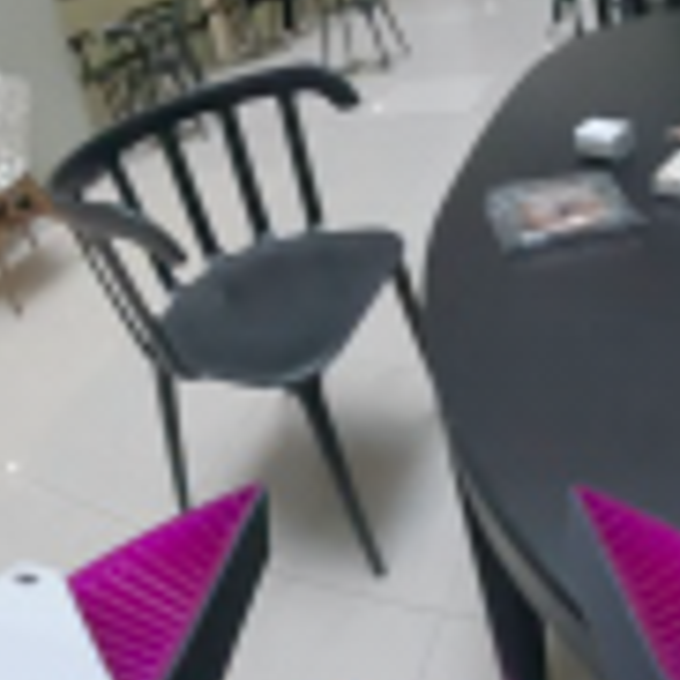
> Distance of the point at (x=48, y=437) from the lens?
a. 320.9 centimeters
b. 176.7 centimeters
b
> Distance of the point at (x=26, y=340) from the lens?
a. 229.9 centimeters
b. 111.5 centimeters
a
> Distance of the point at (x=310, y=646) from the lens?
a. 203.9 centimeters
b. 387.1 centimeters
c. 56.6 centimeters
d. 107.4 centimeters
d
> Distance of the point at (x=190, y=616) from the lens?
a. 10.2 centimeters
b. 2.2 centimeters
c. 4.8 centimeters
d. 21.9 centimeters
a
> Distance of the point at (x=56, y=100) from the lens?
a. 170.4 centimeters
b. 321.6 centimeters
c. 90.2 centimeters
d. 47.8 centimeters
b
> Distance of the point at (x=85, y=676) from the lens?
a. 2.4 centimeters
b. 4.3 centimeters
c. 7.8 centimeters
c
